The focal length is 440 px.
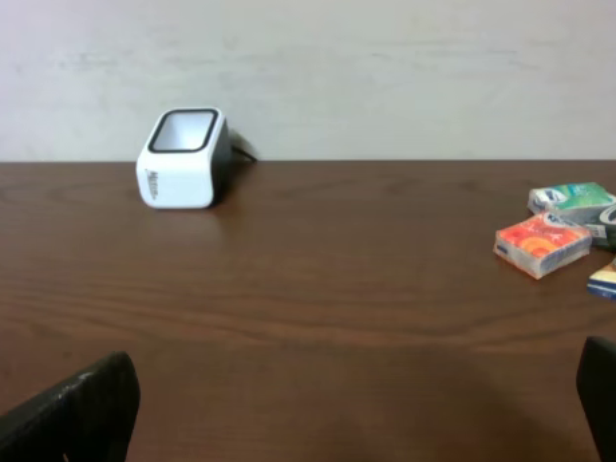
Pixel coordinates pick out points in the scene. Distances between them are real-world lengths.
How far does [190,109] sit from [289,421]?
1.370 feet

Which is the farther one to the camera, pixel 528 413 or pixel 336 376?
pixel 336 376

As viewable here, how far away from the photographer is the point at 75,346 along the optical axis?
35.3 centimetres

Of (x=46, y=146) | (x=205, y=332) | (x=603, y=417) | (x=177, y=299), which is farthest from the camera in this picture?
(x=46, y=146)

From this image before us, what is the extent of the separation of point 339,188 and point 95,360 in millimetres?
325

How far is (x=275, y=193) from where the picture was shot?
21.54 inches

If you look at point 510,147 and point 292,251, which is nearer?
point 292,251

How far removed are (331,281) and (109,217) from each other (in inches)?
11.71

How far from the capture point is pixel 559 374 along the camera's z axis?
27.9cm

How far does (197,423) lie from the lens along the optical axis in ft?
0.925

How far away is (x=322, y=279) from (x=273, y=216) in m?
0.133

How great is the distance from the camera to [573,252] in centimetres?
36.6

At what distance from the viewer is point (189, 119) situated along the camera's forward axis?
0.545m

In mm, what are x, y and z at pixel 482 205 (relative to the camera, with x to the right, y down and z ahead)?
(200, -29, 480)

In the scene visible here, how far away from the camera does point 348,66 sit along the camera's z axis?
1.790 ft

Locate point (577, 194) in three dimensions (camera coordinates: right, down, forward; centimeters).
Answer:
(28.0, -3.8, 42.6)

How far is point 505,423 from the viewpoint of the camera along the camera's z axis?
0.255m

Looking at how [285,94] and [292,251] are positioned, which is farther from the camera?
[285,94]

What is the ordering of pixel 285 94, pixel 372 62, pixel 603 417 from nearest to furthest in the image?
1. pixel 603 417
2. pixel 372 62
3. pixel 285 94

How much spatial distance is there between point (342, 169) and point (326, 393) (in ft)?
1.188

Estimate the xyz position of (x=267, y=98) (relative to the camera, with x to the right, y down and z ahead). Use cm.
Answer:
(-5.3, -17.7, 58.4)

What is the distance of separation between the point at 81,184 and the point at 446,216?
493 millimetres

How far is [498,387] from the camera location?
277 mm
